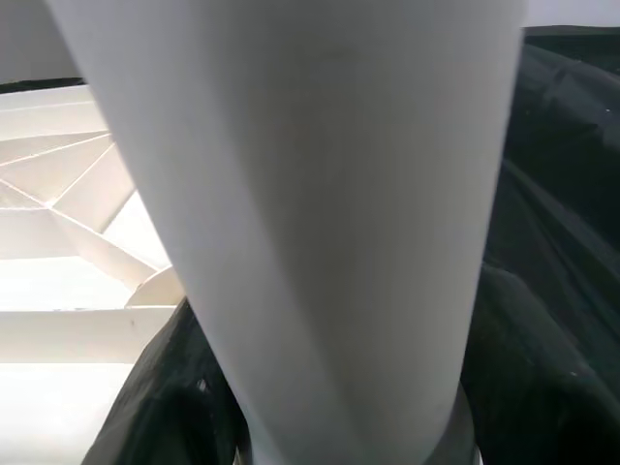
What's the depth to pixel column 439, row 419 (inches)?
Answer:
2.4
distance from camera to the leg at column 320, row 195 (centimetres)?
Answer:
4.8
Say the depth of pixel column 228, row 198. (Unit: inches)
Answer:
1.9
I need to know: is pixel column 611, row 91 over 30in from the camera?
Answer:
no
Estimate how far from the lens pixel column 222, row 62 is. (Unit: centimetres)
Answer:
4.1
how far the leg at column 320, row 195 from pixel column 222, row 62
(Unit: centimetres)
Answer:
1.9
